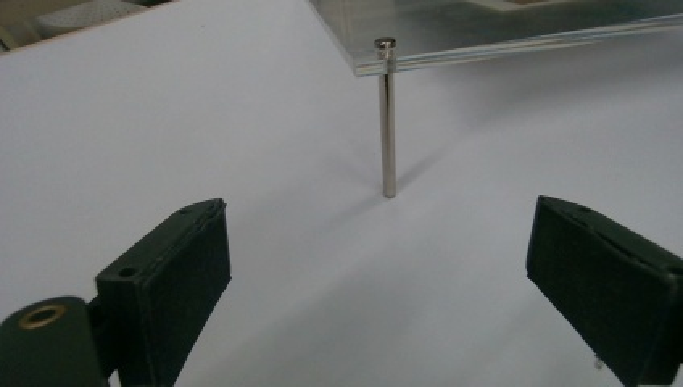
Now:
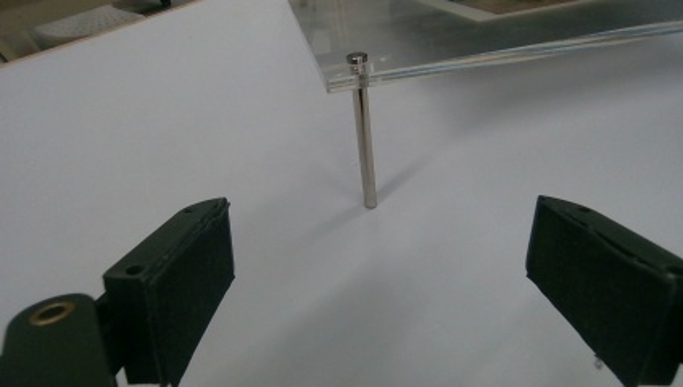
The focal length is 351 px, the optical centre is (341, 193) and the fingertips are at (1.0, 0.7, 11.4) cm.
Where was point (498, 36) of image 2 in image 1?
[525, 24]
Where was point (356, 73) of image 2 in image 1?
[384, 58]
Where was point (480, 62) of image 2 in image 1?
[509, 48]
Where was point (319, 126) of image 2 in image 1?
[337, 116]
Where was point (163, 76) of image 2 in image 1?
[175, 64]
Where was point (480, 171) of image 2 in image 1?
[496, 165]
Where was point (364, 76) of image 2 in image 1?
[392, 61]
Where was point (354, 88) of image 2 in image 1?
[381, 73]
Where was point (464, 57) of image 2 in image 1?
[492, 44]
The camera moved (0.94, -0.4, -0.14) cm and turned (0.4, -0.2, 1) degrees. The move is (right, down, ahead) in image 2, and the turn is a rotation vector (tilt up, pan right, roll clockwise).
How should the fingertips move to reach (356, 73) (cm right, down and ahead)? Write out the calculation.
Match in image 1: (384, 58)
Lens distortion: small
Corrected for the turn = (384, 58) rotated by (-0.4, 0.2, -1) degrees = (383, 60)
Shift in x = 383 - 356 = 27 px
Pixels from centre = 383 - 341 = 42 px
Depth = (focal length * move right - pixels from centre * move ahead) / shift = (351 * 0.94 - 42 * (-0.14)) / 27 = (329.94 - (-5.88)) / 27 = 335.82 / 27 = 12.4 cm
Right of the camera = (x - centre x) * depth / focal length = (356 - 341) * 12.4 / 351 = 0.5 cm
Down from the camera = (y - centre y) * depth / focal length = (73 - 193) * 12.4 / 351 = -4.2 cm
Offset = (right, down, depth) - fingertips = (0.5, -4.2, 12.4) - (1.0, 0.7, 11.4) = (-0.5, -4.9, 1.0) cm
Would closing now pinch that exact spot? no
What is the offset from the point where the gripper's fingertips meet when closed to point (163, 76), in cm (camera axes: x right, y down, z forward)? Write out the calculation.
Match in image 1: (175, 64)
Lens distortion: small
Corrected for the turn = (175, 64) rotated by (-0.4, 0.2, -1) degrees = (175, 70)
Shift in x = 175 - 163 = 12 px
Pixels from centre = 175 - 341 = -166 px
Depth = (focal length * move right - pixels from centre * move ahead) / shift = (351 * 0.94 - (-166) * (-0.14)) / 12 = (329.94 - 23.24) / 12 = 306.7 / 12 = 25.6 cm
Right of the camera = (x - centre x) * depth / focal length = (163 - 341) * 25.6 / 351 = -13.0 cm
Down from the camera = (y - centre y) * depth / focal length = (76 - 193) * 25.6 / 351 = -8.5 cm
Offset = (right, down, depth) - fingertips = (-13.0, -8.5, 25.6) - (1.0, 0.7, 11.4) = (-14.0, -9.2, 14.2) cm
Would closing now pinch that exact spot? no
